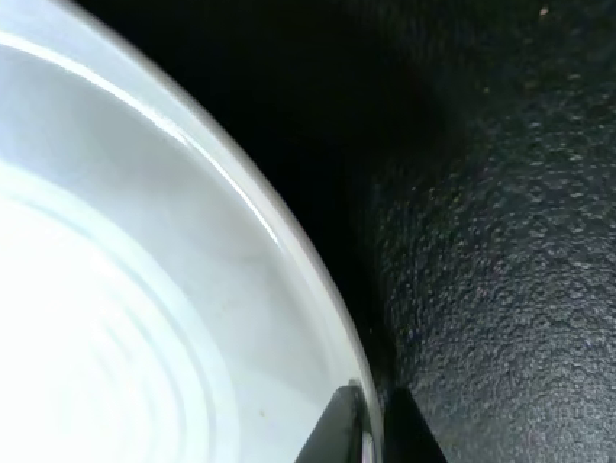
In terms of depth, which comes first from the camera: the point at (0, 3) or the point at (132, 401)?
The point at (0, 3).
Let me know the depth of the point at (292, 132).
83 mm.
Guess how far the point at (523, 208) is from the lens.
79 mm.
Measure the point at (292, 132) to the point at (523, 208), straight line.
43 mm.
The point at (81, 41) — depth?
85 mm.
